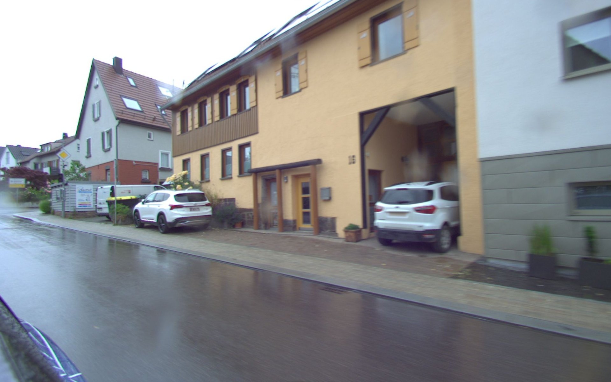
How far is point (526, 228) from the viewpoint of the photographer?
609 cm

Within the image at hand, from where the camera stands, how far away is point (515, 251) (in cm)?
626

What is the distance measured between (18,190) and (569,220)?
57941 millimetres

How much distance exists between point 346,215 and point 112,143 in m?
21.7

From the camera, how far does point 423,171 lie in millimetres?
12107

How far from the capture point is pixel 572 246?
5610 millimetres

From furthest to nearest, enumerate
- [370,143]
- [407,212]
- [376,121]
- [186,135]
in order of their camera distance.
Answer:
1. [186,135]
2. [370,143]
3. [376,121]
4. [407,212]

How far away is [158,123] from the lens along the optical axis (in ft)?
87.2

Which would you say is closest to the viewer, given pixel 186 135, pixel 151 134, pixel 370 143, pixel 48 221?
pixel 370 143

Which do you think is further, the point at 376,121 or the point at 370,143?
the point at 370,143

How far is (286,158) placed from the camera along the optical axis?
11.8 meters

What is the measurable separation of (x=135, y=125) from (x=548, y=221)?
26.2m

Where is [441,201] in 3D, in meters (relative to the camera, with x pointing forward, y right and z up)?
(7.52, 3.33, -0.28)

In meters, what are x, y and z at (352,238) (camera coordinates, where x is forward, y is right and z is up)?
(9.28, 1.50, -1.37)

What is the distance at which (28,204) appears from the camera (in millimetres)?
35994

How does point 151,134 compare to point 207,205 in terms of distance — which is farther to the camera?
point 151,134

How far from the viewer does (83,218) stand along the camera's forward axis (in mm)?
21338

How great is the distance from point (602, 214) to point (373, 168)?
553 centimetres

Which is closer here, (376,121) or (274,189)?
(376,121)

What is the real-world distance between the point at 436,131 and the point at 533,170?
6023 mm

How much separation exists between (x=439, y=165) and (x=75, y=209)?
880 inches

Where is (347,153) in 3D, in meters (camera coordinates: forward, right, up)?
(9.85, 1.45, 1.09)

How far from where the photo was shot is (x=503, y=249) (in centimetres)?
640
